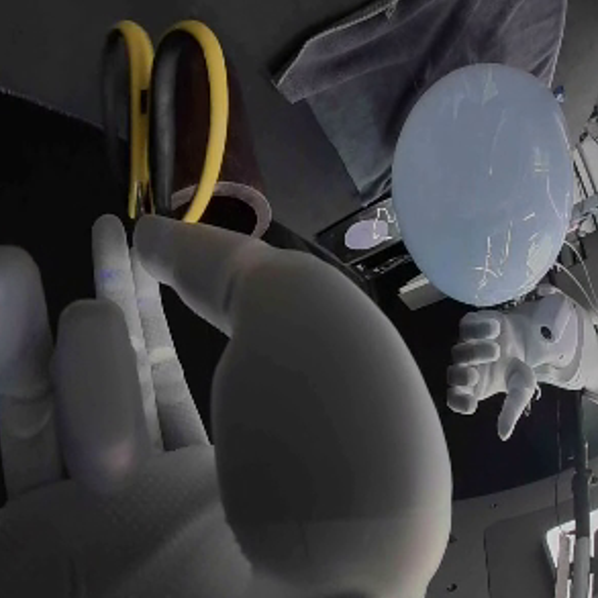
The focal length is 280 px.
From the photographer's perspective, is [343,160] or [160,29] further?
[343,160]

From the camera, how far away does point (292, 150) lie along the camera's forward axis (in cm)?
29.6

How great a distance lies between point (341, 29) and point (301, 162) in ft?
0.49

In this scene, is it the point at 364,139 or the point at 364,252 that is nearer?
the point at 364,139

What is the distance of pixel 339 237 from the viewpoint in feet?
1.70

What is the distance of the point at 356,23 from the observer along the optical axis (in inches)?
6.80

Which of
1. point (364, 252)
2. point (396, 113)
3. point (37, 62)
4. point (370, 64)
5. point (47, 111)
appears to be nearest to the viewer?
point (37, 62)

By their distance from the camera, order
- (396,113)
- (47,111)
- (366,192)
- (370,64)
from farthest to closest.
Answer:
(366,192) → (396,113) → (370,64) → (47,111)

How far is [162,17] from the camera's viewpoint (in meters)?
0.13

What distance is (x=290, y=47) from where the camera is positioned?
0.19 metres

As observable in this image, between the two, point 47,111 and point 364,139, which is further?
point 364,139

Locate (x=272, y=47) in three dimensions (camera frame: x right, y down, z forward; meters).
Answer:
(-0.010, -0.157, 0.184)

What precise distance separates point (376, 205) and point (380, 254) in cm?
22.7

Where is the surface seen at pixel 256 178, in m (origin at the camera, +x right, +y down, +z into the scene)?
(-0.022, -0.055, 0.150)

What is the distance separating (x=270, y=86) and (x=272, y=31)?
0.152 ft

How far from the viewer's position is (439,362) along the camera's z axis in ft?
7.86

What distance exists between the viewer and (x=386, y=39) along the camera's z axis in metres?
0.19

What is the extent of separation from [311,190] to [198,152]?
26.1 centimetres

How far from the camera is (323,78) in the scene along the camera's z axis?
0.21 metres

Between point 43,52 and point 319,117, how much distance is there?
24.3 centimetres

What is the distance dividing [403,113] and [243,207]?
0.22 m

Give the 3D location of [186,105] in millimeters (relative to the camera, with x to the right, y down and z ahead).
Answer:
(-61, -94, 139)

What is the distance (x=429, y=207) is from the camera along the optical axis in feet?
0.74
